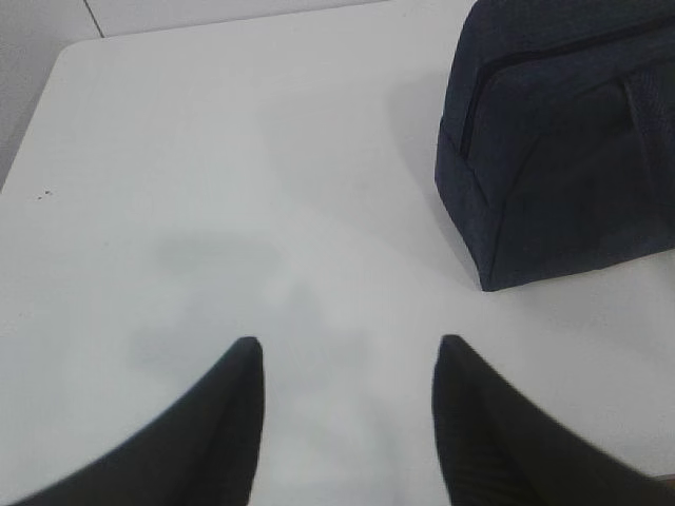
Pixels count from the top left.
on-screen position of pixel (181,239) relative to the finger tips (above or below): Above.
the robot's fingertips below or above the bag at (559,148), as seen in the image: Below.
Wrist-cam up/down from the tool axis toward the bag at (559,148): Up.
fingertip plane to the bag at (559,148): 13 centimeters.
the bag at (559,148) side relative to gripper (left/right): Right.
